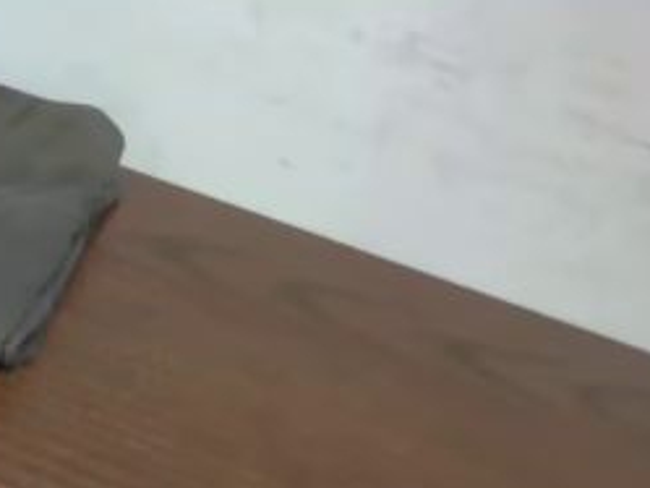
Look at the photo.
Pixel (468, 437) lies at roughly forty-seven centimetres from the camera.
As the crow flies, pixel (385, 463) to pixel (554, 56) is thirty centimetres.
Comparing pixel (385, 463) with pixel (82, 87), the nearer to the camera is pixel (385, 463).
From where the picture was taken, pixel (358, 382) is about forty-eight centimetres away.
